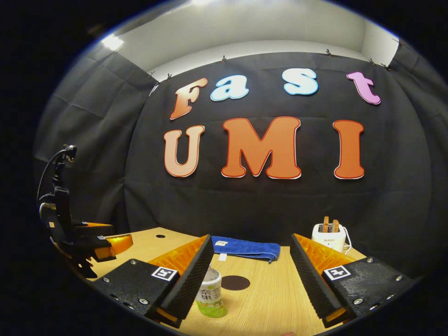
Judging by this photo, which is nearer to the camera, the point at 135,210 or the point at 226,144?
the point at 226,144

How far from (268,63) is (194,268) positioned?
110.0 cm

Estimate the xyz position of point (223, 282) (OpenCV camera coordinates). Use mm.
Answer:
(-21, 378, 315)

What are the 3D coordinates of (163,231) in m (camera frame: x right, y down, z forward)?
(-0.364, 0.400, 0.743)

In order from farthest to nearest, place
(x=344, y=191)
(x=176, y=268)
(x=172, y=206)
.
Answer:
(x=172, y=206), (x=344, y=191), (x=176, y=268)

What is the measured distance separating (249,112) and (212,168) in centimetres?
34.9

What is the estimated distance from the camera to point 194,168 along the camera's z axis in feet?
2.40

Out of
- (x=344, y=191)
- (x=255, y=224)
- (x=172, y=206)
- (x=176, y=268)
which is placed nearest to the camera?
(x=176, y=268)

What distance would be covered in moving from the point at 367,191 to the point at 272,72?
2.811 feet

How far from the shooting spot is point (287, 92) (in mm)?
601

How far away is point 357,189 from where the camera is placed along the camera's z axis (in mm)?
407

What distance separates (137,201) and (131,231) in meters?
0.31

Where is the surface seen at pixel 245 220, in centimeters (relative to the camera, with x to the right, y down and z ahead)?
(8.5, 25.6, 60.2)

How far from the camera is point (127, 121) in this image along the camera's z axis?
0.97 m

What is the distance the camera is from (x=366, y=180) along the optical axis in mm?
389

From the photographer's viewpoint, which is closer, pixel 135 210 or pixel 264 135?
pixel 264 135

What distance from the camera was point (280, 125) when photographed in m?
0.57

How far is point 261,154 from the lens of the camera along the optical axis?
0.59m

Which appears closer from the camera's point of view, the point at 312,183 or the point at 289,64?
the point at 312,183

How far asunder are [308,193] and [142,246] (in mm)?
741

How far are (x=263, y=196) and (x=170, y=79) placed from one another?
1.37 meters

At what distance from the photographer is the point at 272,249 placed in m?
0.47

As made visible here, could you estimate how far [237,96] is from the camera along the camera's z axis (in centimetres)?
72.2
